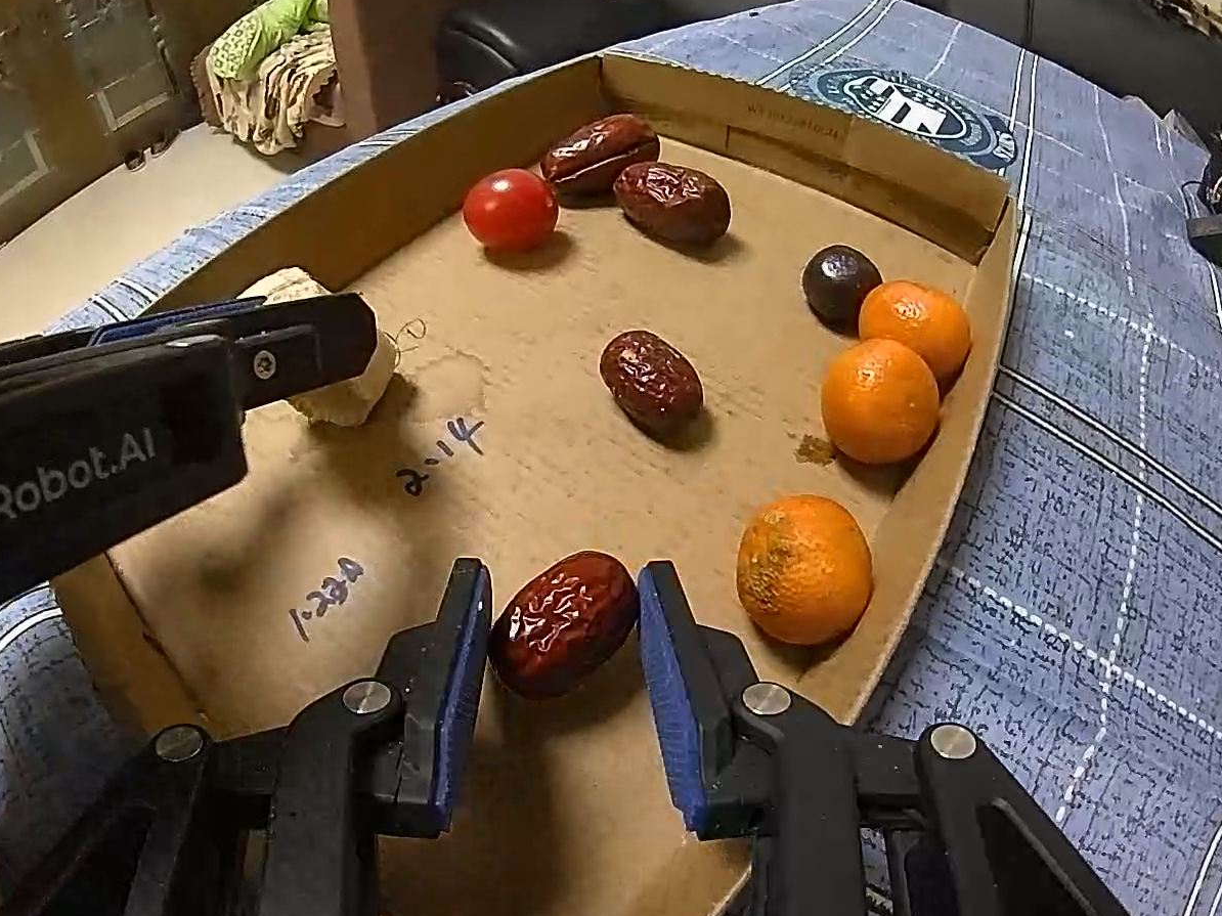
A gripper closing on the tomato needs an opening of about 1.2 inches.
In real life, the wrinkled red date is about 1.3 inches long.
Of the orange and the dark round fruit, the one farther from the camera is the dark round fruit.
The estimated distance from the dark round fruit seen at (841,285) to the orange seen at (803,570) is 4.3 inches.
